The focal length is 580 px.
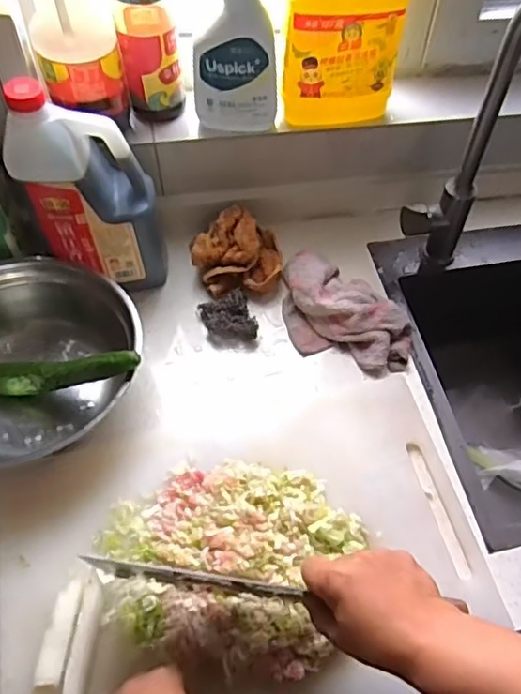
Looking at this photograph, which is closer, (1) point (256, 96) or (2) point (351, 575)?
(2) point (351, 575)

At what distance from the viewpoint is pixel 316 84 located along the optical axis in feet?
2.38

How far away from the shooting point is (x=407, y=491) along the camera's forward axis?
0.65 metres

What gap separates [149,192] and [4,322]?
0.719 feet

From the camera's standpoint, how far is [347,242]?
2.880 ft

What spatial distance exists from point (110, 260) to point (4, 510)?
0.30 metres

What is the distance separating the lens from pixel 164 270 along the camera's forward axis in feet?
2.62

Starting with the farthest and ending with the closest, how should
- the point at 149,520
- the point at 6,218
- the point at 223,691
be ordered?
the point at 6,218, the point at 149,520, the point at 223,691

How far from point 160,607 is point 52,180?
44.4 cm

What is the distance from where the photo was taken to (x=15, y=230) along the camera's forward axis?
0.72 meters

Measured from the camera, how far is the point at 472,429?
95.5 cm

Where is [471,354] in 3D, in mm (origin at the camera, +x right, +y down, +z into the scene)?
(450, 17, 1198)

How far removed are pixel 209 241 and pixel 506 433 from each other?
583 mm

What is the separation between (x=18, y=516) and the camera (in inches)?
24.74

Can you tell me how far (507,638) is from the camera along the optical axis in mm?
389

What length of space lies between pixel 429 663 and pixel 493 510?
1.805 feet

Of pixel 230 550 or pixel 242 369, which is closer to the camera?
pixel 230 550

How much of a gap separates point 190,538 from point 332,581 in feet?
0.65

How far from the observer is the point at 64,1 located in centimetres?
61.0

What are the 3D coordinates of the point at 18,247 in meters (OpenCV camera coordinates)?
(-0.289, -0.122, 0.739)

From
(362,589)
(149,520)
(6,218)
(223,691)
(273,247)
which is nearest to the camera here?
(362,589)

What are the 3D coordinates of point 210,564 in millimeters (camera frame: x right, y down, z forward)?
(-45, 205, 564)

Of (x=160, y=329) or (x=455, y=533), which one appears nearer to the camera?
(x=455, y=533)
